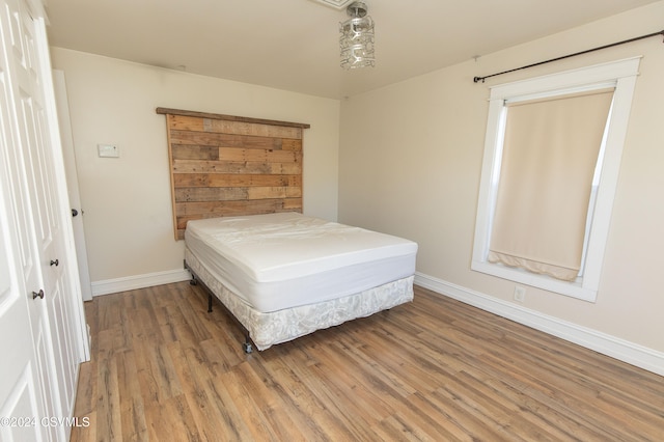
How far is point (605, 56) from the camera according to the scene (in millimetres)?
2160

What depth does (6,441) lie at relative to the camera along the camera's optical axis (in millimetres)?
753

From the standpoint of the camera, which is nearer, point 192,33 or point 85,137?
point 192,33

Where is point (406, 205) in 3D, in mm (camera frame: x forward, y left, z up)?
(3670, -878, 178)

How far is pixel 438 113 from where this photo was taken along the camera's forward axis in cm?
324

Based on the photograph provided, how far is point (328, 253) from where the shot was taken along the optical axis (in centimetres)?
224

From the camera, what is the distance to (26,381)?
931mm

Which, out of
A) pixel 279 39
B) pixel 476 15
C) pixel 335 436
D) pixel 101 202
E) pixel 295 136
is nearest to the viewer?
pixel 335 436

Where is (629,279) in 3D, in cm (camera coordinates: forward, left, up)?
(214, -206, -41)

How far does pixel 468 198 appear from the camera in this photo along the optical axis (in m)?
3.05

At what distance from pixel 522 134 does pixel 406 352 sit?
2038mm

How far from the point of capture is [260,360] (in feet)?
6.97

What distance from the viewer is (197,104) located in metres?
3.47

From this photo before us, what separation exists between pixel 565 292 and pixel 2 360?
315cm

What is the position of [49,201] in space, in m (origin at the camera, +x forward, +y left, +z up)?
(1.65, 1.51, 0.10)

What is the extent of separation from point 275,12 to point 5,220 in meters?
1.96

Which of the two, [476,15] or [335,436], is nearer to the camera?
[335,436]

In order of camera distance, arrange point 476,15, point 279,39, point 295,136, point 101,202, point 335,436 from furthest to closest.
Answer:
point 295,136 > point 101,202 > point 279,39 > point 476,15 > point 335,436

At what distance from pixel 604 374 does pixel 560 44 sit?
93.4 inches

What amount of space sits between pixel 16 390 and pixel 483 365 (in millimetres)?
2348

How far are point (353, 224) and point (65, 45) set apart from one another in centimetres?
354

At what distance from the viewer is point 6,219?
2.91 ft

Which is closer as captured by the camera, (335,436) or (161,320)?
(335,436)
